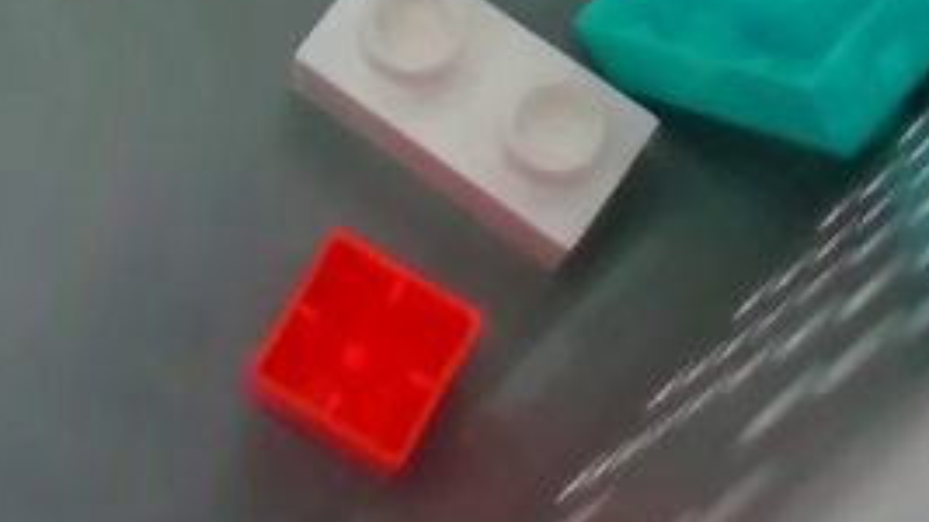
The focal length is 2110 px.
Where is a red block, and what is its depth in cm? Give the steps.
Position in the image: (370, 349)
Opposite edges: (318, 432), (415, 271)
Size in pixels = √((415 - 318)² + (432 - 271)²) = 188 px
Real size ≈ 1.7 cm
Depth = focal length · real size / size in pixels = 2110 · 1.7 / 188 = 19.1 cm
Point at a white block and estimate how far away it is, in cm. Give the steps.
Position in the image: (415, 64)
Opposite edges: (333, 6), (608, 197)
Size in pixels = √((608 - 333)² + (197 - 6)²) = 335 px
Real size ≈ 3.2 cm
Depth = focal length · real size / size in pixels = 2110 · 3.2 / 335 = 20.2 cm
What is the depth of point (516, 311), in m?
0.20
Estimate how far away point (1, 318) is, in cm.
20.2
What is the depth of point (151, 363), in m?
0.20
